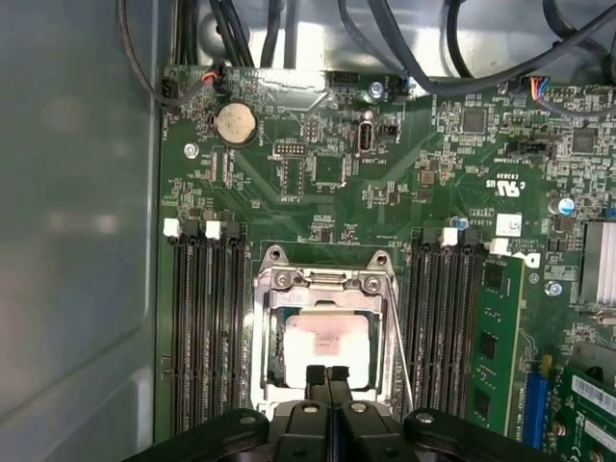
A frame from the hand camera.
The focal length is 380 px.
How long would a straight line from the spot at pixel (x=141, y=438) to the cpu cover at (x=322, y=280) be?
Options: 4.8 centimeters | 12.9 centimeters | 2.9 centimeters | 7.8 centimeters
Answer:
12.9 centimeters
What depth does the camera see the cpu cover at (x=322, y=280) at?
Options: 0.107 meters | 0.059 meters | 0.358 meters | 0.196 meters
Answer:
0.196 meters
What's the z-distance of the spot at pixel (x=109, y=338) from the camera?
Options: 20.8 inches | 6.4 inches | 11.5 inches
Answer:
6.4 inches
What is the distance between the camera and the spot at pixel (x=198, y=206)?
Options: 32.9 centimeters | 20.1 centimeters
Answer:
20.1 centimeters
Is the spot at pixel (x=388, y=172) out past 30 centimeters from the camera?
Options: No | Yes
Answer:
No
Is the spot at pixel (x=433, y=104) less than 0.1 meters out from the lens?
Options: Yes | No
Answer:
No
